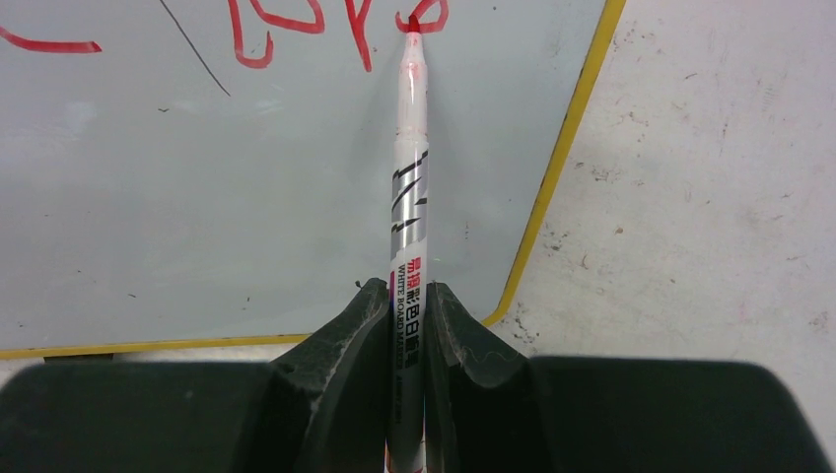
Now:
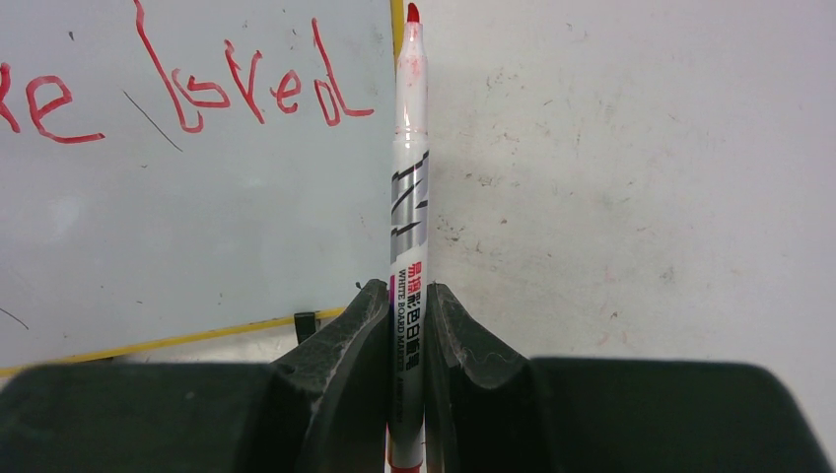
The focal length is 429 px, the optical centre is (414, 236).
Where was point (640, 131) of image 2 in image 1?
[806, 127]
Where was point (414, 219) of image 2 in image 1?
moved
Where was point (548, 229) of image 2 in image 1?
[675, 246]
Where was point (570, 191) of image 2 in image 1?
[707, 199]
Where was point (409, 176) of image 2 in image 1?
moved
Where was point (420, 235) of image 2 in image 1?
moved
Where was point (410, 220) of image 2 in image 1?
moved
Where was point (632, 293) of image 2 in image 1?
[771, 340]
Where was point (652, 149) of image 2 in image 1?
[819, 153]
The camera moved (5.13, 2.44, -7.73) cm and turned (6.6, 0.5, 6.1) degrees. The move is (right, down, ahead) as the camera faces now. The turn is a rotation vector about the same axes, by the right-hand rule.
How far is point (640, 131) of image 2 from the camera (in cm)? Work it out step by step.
Same point in image 1: (806, 127)
Lens distortion: small
Without the rotation = (806, 127) rotated by (-6.6, -0.5, -6.1) degrees = (778, 140)
Shift in x = 778 − 640 = 138 px
Pixels from centre = 778 − 414 = 364 px
Depth = (focal length × move right − pixels from centre × move ahead) ÷ shift = (429 × 5.13 − 364 × (-7.73)) ÷ 138 = (2200.77 − (-2813.72)) ÷ 138 = 5014.49 ÷ 138 = 36.3 cm
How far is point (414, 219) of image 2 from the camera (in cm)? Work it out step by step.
Same point in image 1: it moved, so can't triangulate
Depth by eye ≈ 11.2 cm
